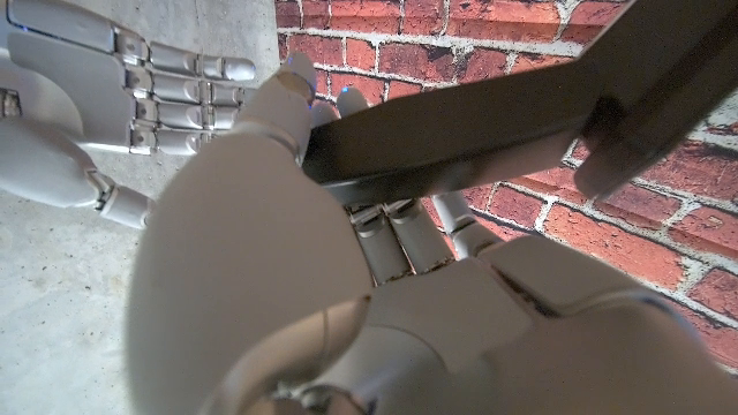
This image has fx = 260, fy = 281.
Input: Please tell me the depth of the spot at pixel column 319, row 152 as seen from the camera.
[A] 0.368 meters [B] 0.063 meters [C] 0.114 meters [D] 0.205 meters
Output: C
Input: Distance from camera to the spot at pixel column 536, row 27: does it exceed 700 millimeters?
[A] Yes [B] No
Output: B
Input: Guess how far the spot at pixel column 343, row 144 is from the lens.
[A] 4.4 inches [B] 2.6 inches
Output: A
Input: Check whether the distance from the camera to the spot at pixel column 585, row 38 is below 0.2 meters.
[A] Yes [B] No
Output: B
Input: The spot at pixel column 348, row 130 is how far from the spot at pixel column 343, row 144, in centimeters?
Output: 0.6 centimeters
